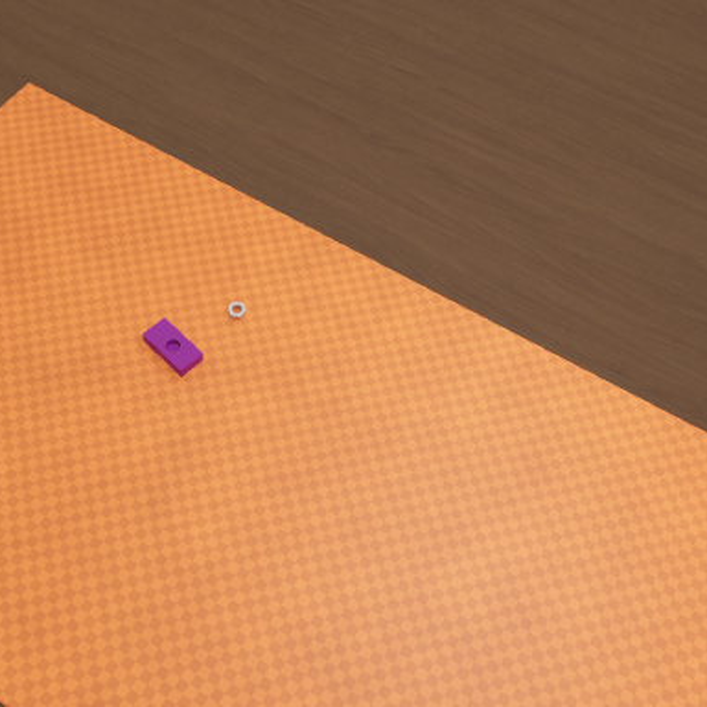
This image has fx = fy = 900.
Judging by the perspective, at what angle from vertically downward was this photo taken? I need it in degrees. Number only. 31
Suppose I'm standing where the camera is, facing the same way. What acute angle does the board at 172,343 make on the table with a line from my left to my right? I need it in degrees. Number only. 43
